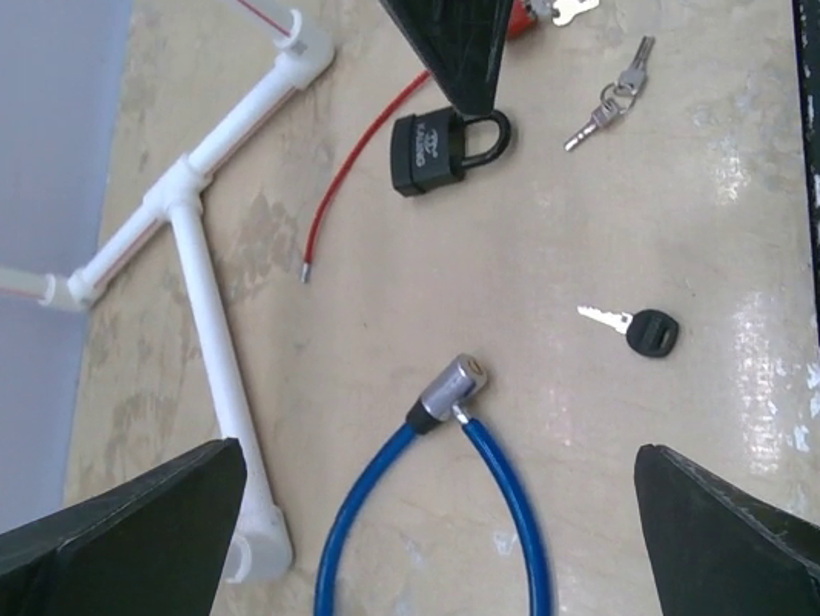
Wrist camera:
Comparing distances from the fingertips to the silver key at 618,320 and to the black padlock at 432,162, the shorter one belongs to the silver key.
